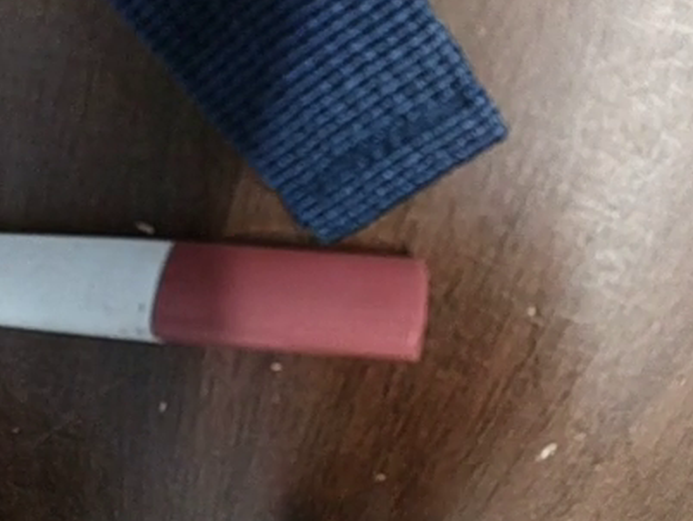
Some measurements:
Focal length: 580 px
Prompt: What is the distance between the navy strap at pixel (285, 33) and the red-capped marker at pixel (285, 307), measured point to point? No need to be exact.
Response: 0.03 m

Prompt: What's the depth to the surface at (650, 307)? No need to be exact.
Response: 0.07 m

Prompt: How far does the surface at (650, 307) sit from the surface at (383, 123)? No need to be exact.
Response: 0.04 m

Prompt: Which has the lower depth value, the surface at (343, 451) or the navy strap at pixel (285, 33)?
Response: the navy strap at pixel (285, 33)

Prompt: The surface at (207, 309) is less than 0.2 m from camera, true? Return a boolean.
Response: true

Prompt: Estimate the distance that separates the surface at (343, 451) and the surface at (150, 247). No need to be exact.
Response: 0.04 m

